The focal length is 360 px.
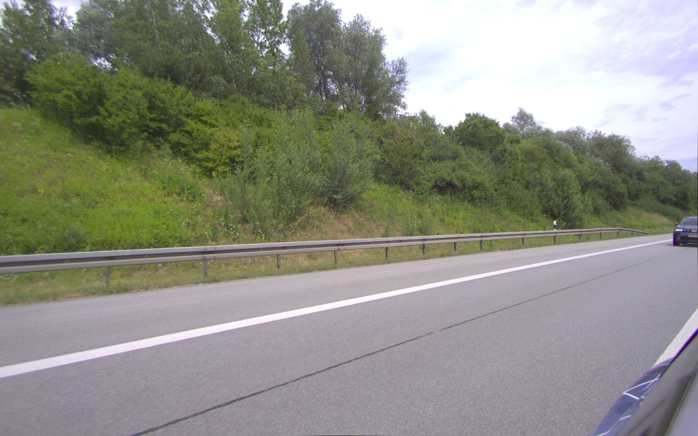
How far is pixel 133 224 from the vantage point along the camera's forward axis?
11.4 metres

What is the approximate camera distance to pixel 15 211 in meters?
10.2

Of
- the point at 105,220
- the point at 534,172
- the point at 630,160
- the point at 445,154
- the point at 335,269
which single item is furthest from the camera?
the point at 630,160

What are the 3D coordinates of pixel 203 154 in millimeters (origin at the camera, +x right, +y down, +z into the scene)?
(-6363, -2579, 16337)

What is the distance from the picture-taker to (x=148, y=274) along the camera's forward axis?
32.9 ft

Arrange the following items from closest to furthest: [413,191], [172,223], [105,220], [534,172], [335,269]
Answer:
[335,269] → [105,220] → [172,223] → [413,191] → [534,172]

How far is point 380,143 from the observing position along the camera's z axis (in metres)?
26.5

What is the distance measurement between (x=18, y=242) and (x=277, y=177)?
816 cm

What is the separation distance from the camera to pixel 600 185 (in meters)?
45.5

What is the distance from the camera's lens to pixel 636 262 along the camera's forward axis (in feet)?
37.4

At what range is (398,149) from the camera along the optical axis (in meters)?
23.8

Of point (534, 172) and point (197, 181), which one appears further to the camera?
point (534, 172)

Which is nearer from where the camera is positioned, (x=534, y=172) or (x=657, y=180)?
(x=534, y=172)

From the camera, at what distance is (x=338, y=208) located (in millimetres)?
18708

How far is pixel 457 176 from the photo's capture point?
2603cm

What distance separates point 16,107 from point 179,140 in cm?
826

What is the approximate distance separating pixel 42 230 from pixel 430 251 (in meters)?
12.7

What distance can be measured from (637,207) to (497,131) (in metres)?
37.2

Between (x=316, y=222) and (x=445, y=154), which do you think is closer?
(x=316, y=222)

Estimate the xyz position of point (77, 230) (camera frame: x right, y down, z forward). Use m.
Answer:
(-7.48, 0.44, 10.12)

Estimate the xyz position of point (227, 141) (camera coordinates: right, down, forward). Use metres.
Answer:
(-5.61, -3.34, 17.24)

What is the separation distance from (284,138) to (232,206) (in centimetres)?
366

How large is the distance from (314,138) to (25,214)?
37.7ft
